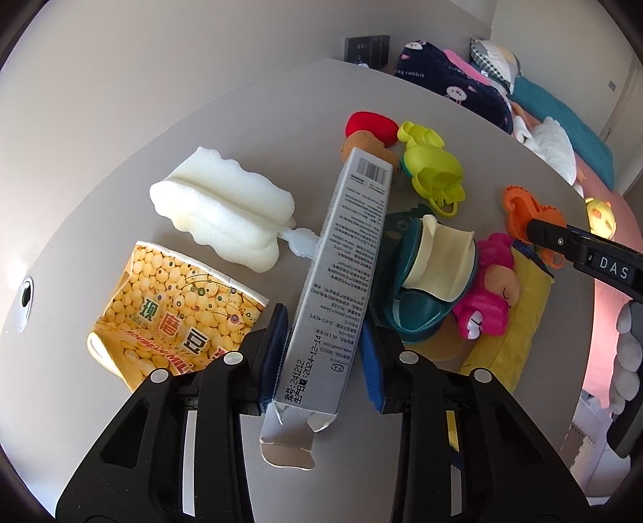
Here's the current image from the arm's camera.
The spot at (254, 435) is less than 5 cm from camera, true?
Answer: no
